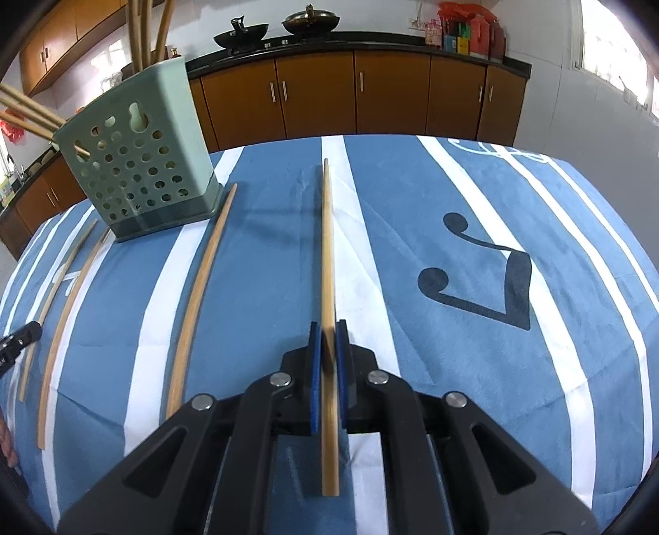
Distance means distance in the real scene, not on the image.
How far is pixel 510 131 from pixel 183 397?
198.1 cm

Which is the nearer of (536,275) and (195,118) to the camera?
(536,275)

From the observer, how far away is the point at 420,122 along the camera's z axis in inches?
47.04

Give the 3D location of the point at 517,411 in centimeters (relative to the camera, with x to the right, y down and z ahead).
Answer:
(10.1, 7.7, 9.0)

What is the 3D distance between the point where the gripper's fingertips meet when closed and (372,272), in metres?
0.051

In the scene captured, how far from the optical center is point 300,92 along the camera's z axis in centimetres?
102.6

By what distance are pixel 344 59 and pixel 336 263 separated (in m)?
1.251

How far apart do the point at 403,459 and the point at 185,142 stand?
218mm

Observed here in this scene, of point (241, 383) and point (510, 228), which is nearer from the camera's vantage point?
point (241, 383)

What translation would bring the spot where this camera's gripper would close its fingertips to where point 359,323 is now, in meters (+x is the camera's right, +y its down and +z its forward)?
(0.016, -0.007, 0.005)

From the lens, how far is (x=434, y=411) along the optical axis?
0.062 m

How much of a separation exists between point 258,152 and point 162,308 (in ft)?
0.728

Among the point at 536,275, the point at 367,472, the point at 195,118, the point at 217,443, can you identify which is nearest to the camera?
the point at 217,443

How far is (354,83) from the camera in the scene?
3.320 ft

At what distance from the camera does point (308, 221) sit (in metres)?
0.192

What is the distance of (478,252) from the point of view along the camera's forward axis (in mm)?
163

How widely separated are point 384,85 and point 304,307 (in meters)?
1.339

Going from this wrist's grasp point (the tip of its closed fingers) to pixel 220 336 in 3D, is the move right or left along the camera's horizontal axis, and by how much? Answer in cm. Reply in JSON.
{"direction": "left", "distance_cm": 6.4}

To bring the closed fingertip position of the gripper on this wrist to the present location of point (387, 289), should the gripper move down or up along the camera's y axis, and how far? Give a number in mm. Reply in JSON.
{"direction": "up", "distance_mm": 24}

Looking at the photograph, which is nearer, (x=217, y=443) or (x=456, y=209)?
(x=217, y=443)

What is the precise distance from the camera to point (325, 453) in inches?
3.55

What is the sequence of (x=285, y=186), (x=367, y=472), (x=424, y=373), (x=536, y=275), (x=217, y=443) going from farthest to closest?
1. (x=285, y=186)
2. (x=536, y=275)
3. (x=424, y=373)
4. (x=367, y=472)
5. (x=217, y=443)

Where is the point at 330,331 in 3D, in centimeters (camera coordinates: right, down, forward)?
(0.1, 3.2, 12.7)

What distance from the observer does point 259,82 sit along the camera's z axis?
37.32 inches

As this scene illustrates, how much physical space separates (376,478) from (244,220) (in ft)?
0.651

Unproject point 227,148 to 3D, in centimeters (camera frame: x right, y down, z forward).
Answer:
(-55.0, -65.6, 119.6)

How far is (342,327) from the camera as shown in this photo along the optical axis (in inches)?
4.42
